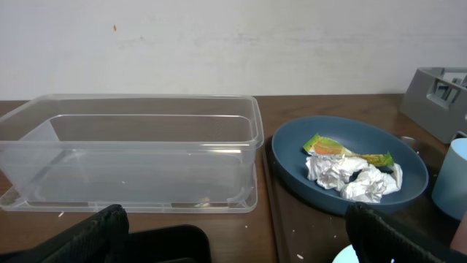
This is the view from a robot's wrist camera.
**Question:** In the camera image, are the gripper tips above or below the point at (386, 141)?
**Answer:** below

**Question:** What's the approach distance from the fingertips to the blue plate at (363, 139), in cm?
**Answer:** 27.8 cm

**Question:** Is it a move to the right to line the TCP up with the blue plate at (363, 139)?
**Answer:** yes

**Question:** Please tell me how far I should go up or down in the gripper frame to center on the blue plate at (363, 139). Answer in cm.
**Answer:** down: 11.2 cm

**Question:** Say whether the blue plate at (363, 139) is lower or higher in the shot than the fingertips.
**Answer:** higher

